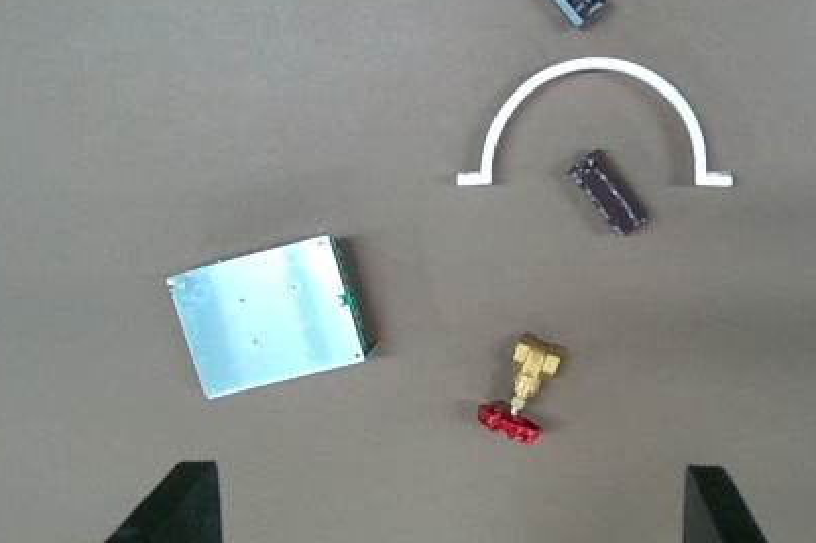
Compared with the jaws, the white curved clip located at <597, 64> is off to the right.
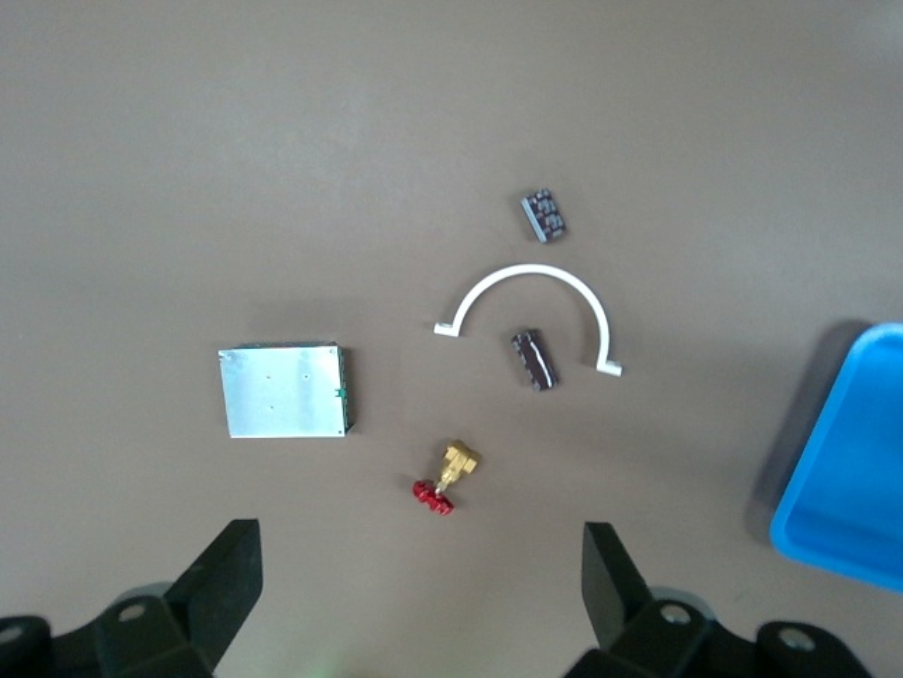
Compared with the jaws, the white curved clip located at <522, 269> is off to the right.
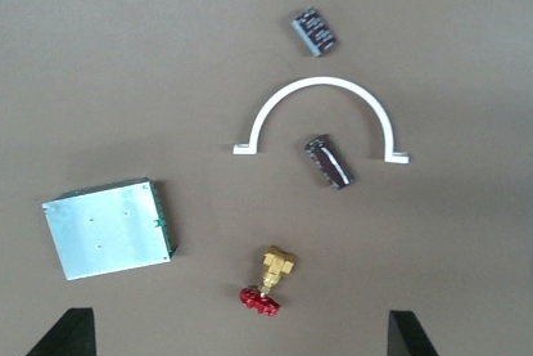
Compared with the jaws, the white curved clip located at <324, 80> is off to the right.
